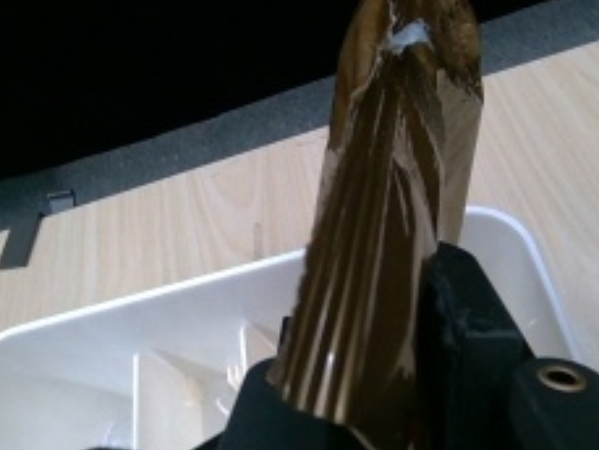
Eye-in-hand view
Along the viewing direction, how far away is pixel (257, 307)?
About 25.0 cm from the camera.
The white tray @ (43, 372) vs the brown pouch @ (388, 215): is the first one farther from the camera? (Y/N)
Y.
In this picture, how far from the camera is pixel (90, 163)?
I'd estimate 131.0 cm.
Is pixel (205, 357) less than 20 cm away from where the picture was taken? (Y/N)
N.
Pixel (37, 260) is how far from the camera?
Roughly 40.0 cm from the viewpoint.
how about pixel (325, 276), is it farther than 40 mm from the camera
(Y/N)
Y.
